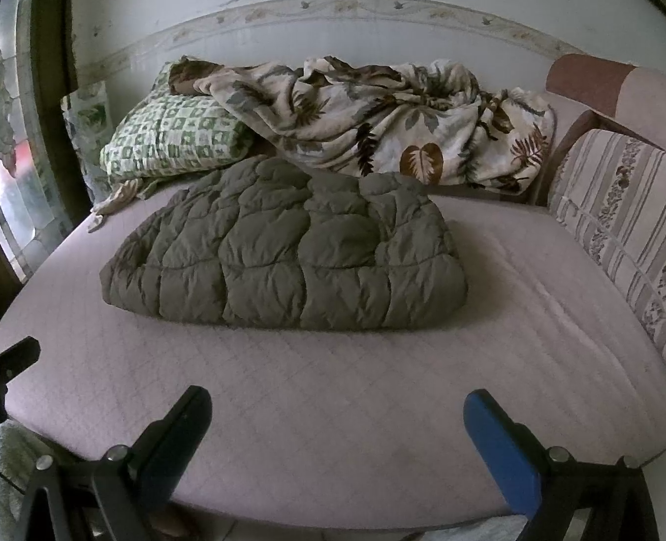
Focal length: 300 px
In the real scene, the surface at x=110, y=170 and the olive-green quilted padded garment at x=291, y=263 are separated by 787 millimeters, point to point.
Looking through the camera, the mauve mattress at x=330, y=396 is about 307 millimeters away.
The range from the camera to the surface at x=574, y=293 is 436 millimeters.
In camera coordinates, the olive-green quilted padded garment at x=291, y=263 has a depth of 351 millimeters.
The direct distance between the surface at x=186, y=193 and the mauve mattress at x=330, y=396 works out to 484 millimeters.
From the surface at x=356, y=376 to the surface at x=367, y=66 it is 844 millimeters.
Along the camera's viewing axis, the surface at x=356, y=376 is 327 millimeters out.
